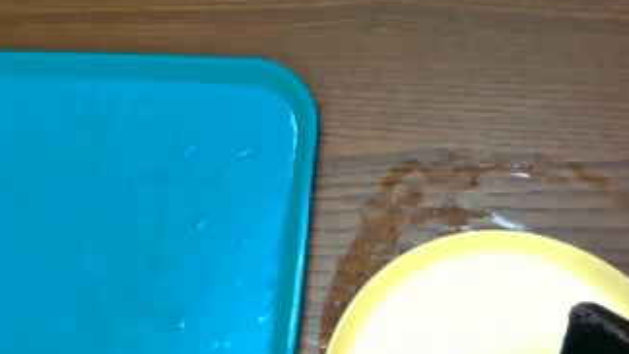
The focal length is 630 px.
Prompt: tray visible? Reply YES or NO.
Response: YES.

Prompt: In the gripper frame, where vertically is the plate near <494, 339> compared with the gripper's line of pointing? Answer in millimetres. A rough figure will do.
Response: Down 179 mm.

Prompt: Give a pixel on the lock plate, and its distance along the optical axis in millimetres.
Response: I can't find the lock plate in this picture.

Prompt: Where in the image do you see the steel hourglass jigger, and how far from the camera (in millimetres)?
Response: I can't spot any steel hourglass jigger.

